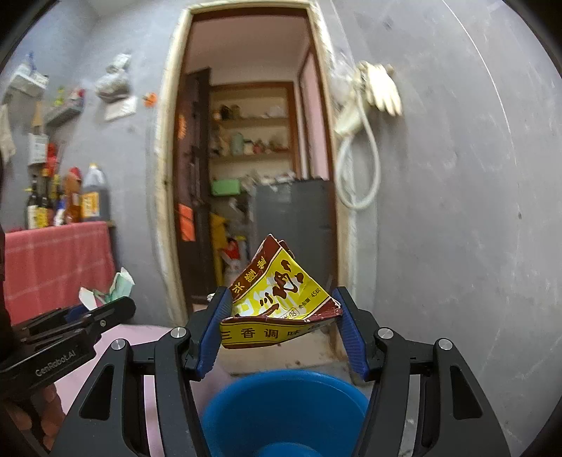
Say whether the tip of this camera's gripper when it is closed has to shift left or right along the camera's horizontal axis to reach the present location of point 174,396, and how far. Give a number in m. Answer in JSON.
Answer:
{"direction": "left", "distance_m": 0.032}

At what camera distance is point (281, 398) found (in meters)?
0.347

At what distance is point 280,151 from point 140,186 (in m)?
1.538

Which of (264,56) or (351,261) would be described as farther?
(264,56)

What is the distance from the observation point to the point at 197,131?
1459 millimetres

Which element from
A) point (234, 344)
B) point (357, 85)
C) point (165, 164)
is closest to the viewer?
point (234, 344)

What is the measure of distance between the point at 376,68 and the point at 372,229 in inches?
24.11

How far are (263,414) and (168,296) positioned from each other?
1.976ft

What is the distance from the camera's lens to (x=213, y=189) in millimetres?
1793

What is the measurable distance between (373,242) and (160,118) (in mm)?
996

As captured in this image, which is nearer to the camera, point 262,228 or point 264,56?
point 262,228

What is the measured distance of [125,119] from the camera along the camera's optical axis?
649 millimetres

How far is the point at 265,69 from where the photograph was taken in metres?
1.800

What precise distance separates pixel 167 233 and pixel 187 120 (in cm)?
117.8

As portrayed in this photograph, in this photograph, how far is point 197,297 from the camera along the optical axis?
5.153 feet

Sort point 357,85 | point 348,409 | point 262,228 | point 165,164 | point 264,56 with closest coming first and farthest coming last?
point 348,409, point 357,85, point 165,164, point 262,228, point 264,56

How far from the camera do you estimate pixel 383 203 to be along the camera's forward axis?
28.98 inches

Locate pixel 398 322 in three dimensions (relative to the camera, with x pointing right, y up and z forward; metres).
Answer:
(0.432, -0.318, 0.647)

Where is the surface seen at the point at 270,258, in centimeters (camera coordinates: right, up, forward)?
(-0.4, -1.3, 11.4)

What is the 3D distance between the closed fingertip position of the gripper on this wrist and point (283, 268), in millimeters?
28

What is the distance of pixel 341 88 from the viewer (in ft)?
2.127

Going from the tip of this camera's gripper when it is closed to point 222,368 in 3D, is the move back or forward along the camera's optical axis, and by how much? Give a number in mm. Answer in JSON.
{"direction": "forward", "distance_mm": 245}

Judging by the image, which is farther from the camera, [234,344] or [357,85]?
[357,85]

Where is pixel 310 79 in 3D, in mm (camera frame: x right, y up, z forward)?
(264, 1298, 1453)

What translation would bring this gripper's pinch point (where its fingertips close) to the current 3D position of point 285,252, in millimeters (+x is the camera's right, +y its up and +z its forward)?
(2, 27, -19)

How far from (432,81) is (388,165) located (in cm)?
35.6

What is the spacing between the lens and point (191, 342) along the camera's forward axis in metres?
0.071
